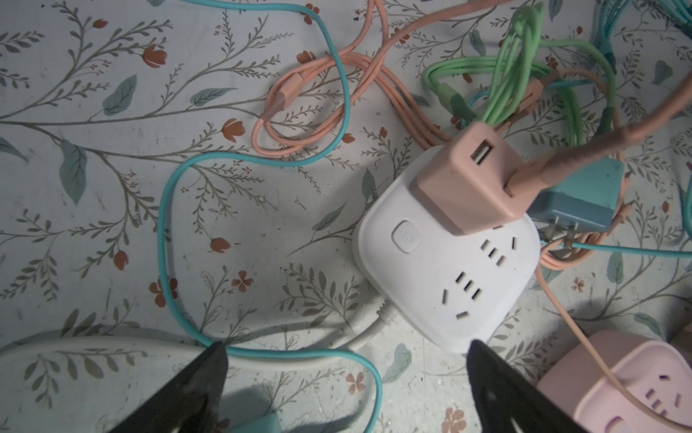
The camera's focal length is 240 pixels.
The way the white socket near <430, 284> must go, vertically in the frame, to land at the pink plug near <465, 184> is up.
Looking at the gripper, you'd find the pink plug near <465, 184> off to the right in this shot.
